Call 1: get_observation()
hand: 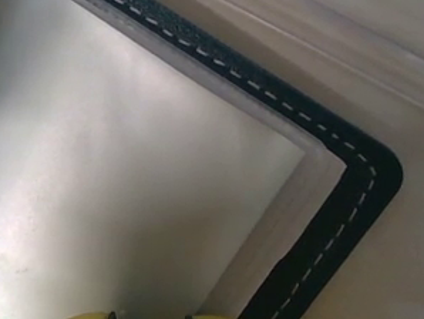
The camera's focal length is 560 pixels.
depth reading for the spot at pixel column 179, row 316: 10 cm.
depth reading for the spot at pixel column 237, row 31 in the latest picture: 9 cm.
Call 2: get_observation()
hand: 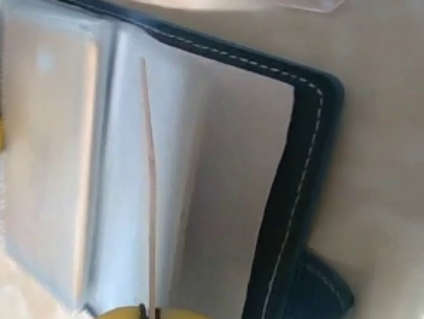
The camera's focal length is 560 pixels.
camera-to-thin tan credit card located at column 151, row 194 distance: 15 cm.
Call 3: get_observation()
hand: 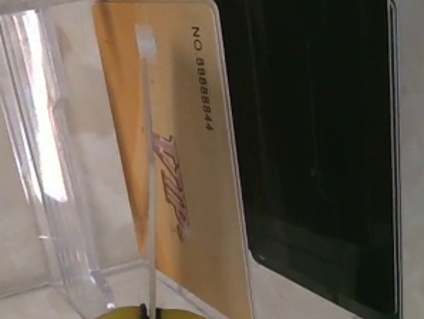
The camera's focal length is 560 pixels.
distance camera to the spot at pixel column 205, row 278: 15 cm.
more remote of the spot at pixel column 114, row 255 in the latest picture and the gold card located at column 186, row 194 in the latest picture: The spot at pixel column 114, row 255 in the latest picture.
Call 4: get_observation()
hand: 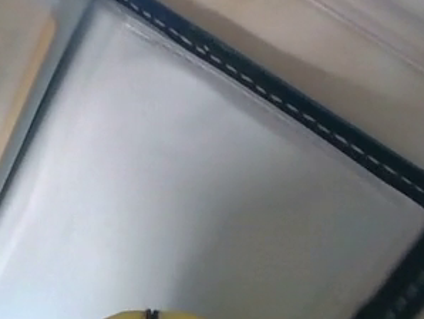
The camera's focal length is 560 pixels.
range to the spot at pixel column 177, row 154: 10 cm.
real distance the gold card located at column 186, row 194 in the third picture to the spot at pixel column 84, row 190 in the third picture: 6 cm.
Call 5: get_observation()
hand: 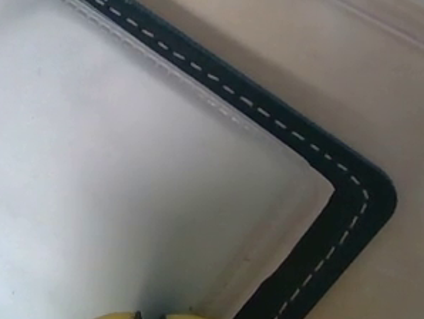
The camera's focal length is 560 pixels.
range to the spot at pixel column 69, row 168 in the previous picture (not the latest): 11 cm.
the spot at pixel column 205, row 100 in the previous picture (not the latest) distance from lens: 10 cm.
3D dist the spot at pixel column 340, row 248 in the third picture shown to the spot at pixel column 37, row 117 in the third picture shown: 10 cm.
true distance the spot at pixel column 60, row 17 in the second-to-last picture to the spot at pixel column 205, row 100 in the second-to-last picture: 3 cm.
